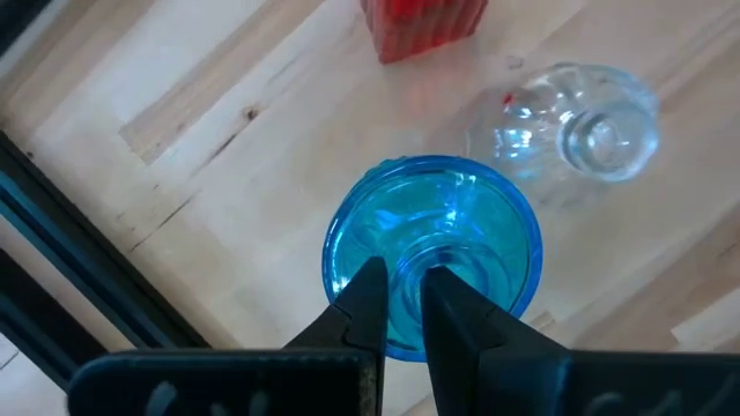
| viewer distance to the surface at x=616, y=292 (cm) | 21 |
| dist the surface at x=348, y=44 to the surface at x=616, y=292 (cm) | 20 |
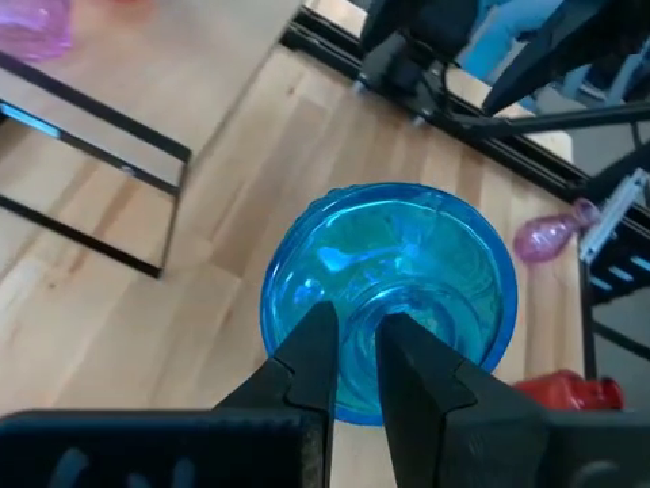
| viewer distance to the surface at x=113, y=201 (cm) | 43 |
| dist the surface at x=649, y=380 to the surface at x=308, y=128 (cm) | 205 |
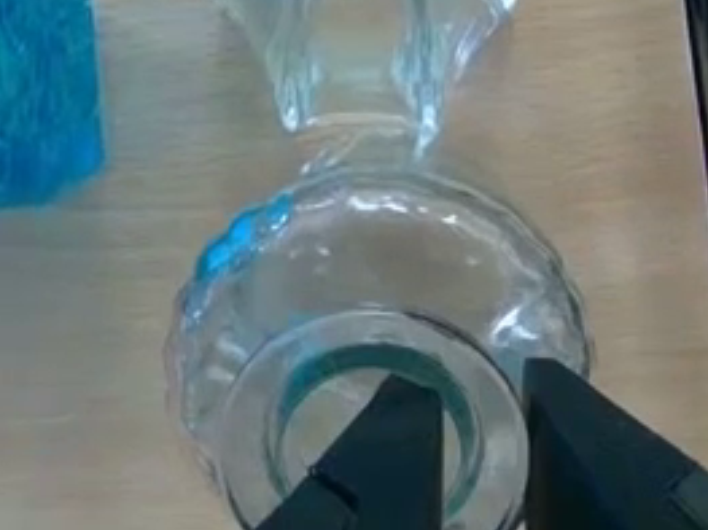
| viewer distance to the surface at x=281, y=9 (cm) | 19 |
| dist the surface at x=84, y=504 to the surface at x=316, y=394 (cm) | 12 |
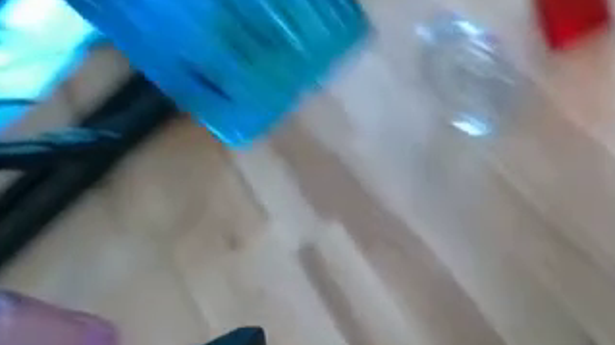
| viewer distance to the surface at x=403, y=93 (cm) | 51 |
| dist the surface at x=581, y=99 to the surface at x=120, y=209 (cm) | 43 |
